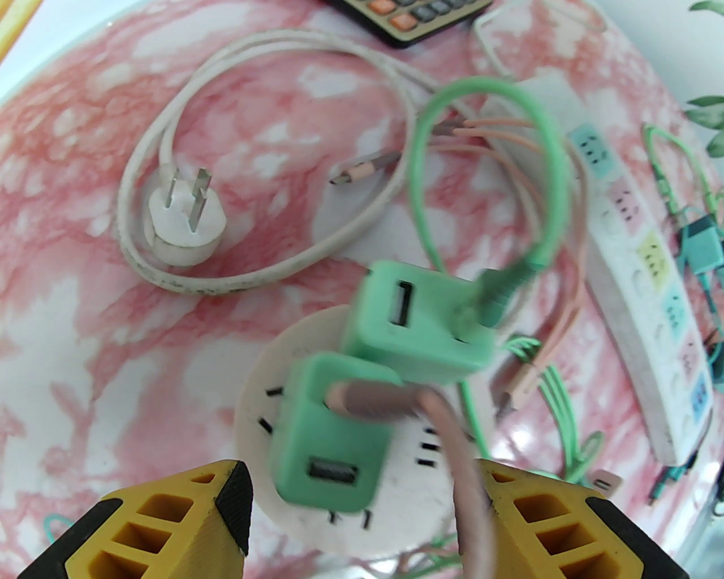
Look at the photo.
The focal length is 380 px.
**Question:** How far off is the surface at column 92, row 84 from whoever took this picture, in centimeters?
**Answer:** 16.6 centimeters

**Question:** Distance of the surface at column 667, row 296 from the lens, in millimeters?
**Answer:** 186 millimeters

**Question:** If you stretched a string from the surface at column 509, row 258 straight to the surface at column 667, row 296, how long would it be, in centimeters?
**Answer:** 13.0 centimeters

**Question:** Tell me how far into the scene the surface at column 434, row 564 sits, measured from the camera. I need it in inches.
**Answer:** 6.1 inches

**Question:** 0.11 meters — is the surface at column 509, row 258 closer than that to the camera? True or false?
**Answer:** false

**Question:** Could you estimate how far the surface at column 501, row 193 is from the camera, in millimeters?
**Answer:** 203 millimeters

